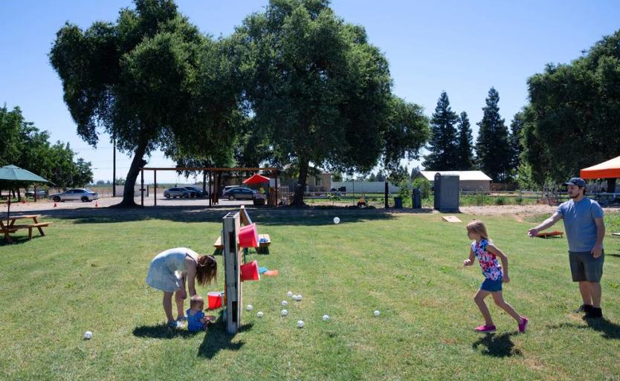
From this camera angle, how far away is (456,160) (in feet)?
262

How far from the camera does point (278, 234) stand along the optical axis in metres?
16.0

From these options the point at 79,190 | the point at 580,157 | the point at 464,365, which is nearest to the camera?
the point at 464,365

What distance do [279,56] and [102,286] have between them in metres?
21.5

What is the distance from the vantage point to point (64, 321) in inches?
236

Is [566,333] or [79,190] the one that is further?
[79,190]

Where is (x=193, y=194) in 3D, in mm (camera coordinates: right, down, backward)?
(-14104, 542, -54362)

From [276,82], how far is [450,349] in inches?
915

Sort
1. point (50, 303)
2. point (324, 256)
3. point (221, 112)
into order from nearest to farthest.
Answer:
point (50, 303) → point (324, 256) → point (221, 112)

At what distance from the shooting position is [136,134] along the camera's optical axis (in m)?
28.9

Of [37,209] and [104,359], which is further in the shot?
[37,209]

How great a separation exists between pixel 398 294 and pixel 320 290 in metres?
1.30

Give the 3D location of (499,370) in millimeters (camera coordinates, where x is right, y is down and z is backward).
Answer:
(1890, 1800, -4532)

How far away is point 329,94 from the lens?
2553 centimetres

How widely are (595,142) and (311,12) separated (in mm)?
25218

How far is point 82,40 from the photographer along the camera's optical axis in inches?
1117

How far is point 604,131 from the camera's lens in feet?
119

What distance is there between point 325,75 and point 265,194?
40.2 ft

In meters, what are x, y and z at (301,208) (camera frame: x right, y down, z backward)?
(-0.58, 1.19, -30.14)

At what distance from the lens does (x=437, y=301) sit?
7017 millimetres

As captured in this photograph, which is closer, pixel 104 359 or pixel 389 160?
pixel 104 359

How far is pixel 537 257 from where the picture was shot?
11.2 m

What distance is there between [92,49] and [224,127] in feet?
31.6
